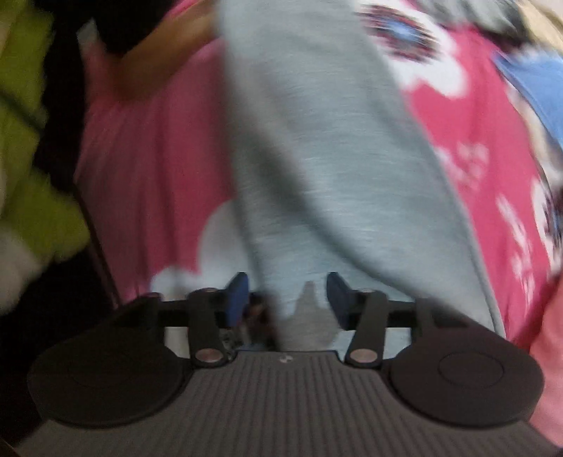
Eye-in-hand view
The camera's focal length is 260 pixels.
The surface at <254, 417> is how far from the camera? I need it in mm.
40 millimetres.

